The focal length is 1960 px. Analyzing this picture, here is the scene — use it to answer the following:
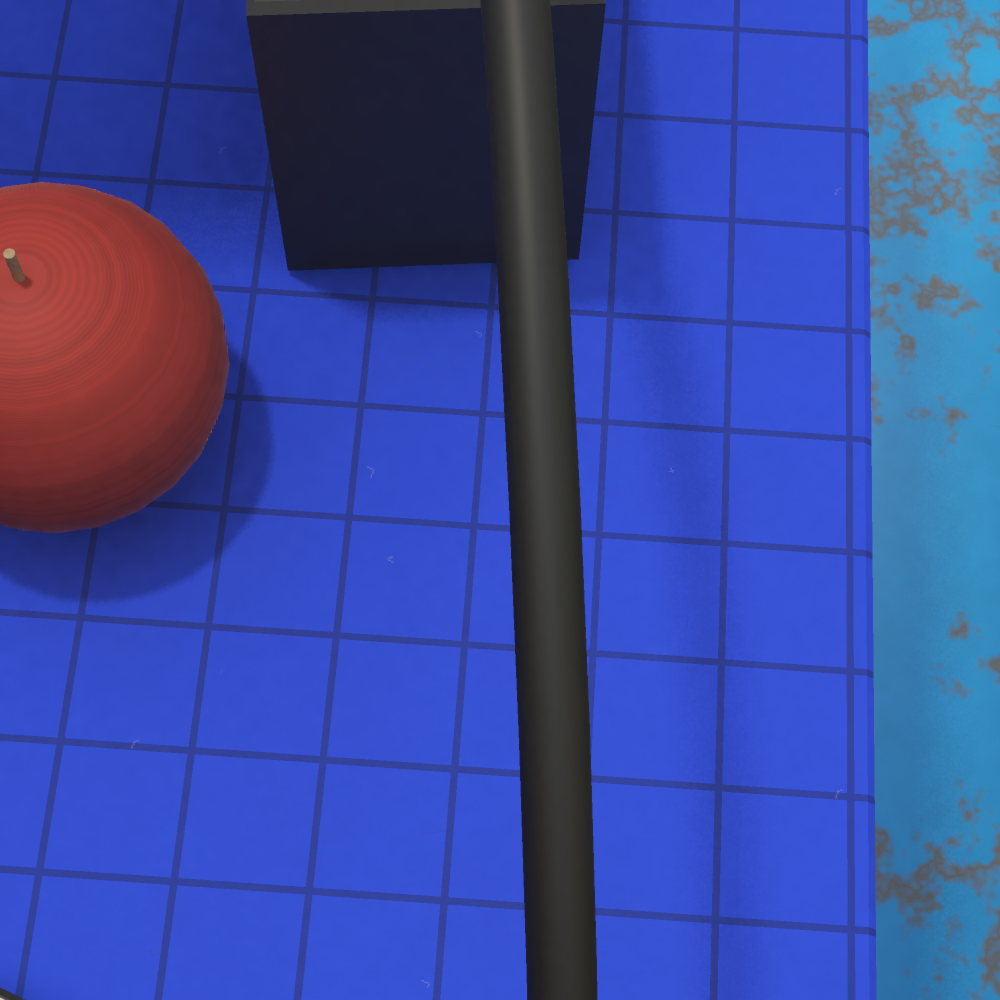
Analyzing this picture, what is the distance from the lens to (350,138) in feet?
1.497

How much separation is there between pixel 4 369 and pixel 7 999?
13.8 centimetres

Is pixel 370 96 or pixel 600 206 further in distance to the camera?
pixel 600 206

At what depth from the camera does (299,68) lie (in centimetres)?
43.1

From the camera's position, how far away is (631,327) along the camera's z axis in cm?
50.7

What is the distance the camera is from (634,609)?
1.563ft

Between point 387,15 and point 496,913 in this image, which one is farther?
point 496,913

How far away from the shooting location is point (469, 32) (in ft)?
1.385

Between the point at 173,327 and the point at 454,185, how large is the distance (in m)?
0.084

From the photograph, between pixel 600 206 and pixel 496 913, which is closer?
pixel 496 913

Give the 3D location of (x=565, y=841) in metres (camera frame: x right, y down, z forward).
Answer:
(0.008, 0.044, 0.251)

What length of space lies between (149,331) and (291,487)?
0.234 ft

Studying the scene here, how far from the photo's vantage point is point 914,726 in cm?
120.4

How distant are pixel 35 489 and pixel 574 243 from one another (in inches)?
6.13

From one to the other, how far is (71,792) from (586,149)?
19.4 centimetres

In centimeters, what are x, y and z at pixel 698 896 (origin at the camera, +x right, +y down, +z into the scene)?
(4.5, 9.1, 44.9)

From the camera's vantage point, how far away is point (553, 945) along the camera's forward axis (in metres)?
0.252

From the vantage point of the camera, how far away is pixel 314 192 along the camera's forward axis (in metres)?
0.477

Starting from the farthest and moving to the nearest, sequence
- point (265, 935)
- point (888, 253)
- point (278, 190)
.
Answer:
point (888, 253)
point (278, 190)
point (265, 935)

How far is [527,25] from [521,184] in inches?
0.85

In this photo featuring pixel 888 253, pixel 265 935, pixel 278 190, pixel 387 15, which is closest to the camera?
pixel 387 15

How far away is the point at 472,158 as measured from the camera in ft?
1.532

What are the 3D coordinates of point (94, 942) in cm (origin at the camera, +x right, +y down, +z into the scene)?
(-9.2, 10.0, 44.2)
